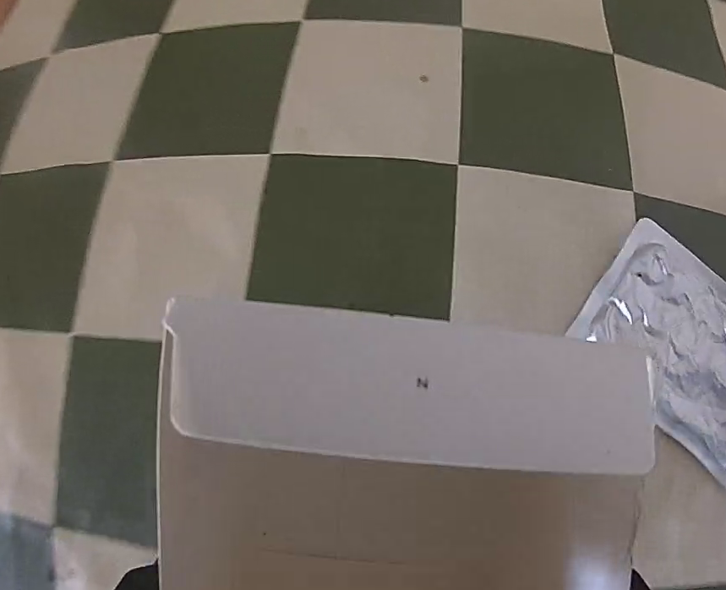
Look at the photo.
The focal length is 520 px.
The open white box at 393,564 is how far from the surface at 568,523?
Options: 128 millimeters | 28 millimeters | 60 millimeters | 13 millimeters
28 millimeters
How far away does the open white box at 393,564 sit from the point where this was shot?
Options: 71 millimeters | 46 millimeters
71 millimeters
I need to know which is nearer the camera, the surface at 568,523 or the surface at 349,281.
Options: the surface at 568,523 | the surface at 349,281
the surface at 568,523
